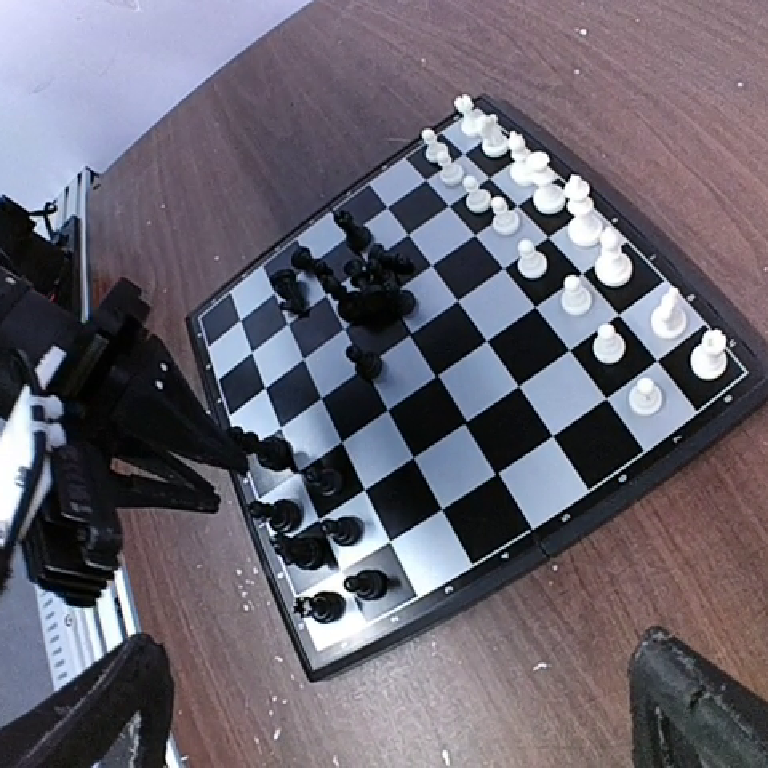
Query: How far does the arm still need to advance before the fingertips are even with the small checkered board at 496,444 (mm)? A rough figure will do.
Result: 164 mm.
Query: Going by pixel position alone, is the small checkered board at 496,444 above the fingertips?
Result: Yes.
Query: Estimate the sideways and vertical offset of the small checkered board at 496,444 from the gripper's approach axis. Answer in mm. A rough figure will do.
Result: Right by 50 mm, down by 46 mm.
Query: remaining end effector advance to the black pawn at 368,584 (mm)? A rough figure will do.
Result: 131 mm.
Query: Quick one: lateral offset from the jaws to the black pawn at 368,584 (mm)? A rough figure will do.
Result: Left by 12 mm.
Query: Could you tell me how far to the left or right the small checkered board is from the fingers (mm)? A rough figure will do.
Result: Right by 50 mm.
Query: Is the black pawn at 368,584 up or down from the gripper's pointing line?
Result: Down.
